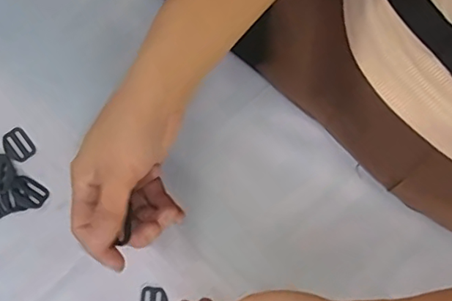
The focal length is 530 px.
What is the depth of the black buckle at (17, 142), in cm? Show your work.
Edges: (8, 132), (27, 160)
Physical size ≈ 3.1 cm
Apparent size = sqrt((27 - 8)^2 + (160 - 132)^2) = 34 px
Depth = focal length * physical size / apparent size = 530 * 3.1 / 34 = 48.3 cm
